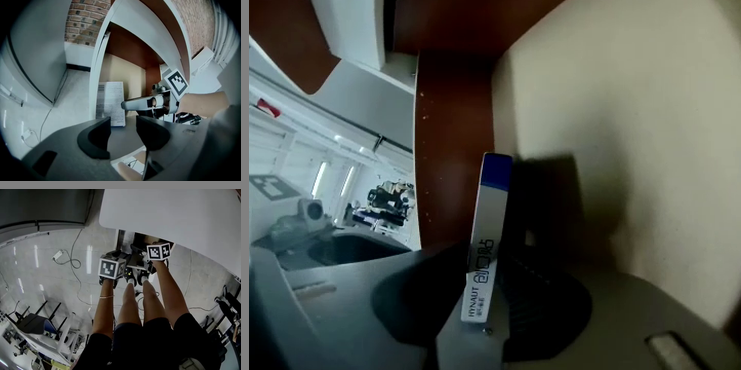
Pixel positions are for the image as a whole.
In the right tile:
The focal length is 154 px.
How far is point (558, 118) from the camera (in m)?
0.117
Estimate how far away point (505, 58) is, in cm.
16.7
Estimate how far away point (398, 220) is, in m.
3.433
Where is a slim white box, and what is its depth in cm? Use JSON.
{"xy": [492, 209], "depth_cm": 10.5}
